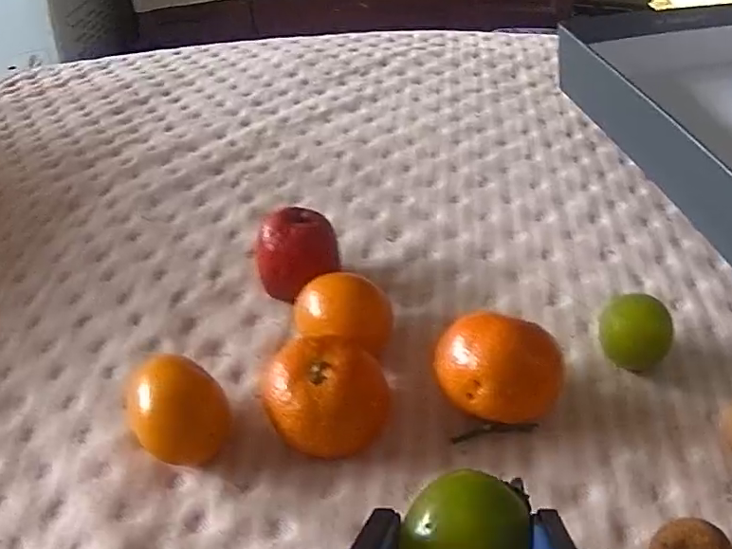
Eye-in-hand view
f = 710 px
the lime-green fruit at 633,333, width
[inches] 1.1 inches
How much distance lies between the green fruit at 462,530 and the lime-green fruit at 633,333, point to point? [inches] 4.6 inches
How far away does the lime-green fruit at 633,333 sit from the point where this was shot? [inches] 9.2 inches
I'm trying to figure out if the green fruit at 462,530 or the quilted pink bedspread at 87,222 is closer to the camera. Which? the green fruit
